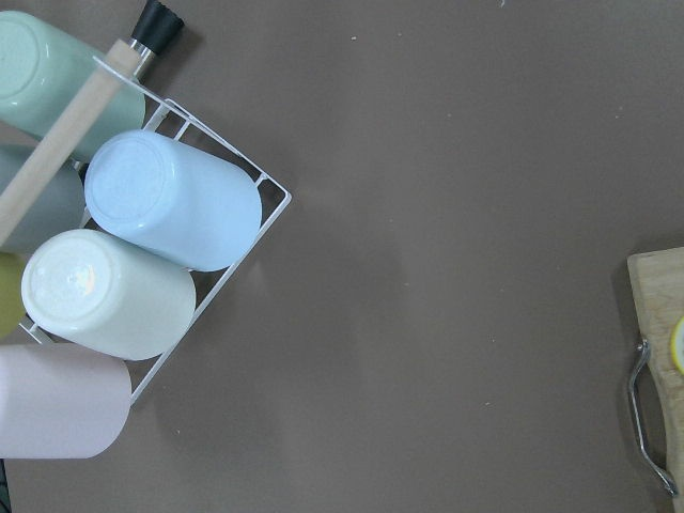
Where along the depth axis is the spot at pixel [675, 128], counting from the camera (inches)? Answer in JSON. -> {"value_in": 14.8}
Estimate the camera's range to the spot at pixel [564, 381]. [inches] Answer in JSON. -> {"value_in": 15.0}
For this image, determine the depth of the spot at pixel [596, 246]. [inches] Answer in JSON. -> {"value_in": 15.0}
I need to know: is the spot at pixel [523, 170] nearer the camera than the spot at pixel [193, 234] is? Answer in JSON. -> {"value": false}
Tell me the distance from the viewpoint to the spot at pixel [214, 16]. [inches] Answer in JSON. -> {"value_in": 16.5}
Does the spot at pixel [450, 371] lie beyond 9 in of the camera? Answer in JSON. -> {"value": true}
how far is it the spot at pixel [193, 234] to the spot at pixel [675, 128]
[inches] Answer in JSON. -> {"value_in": 14.2}
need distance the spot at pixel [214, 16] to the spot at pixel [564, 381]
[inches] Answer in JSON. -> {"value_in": 16.1}
